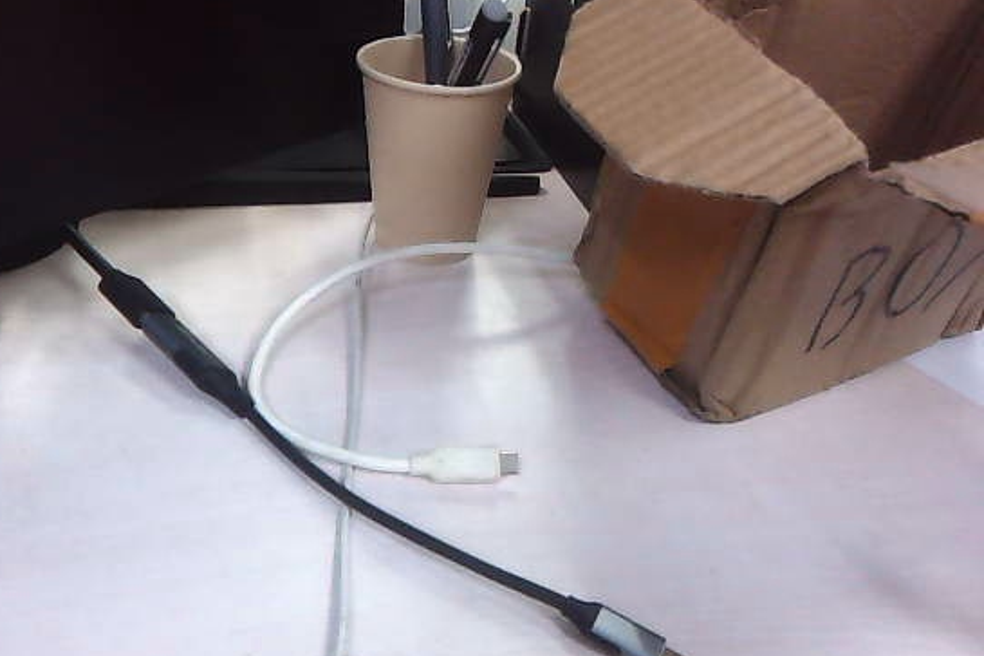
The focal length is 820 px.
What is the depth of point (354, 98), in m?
0.429
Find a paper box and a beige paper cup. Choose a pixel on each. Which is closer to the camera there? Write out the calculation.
Paper box: at (780, 94), depth: about 24.0 cm
Beige paper cup: at (432, 134), depth: about 36.0 cm
Compare the depths: 24.0 < 36.0
Closer: paper box
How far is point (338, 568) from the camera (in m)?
0.261
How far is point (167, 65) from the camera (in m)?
0.335
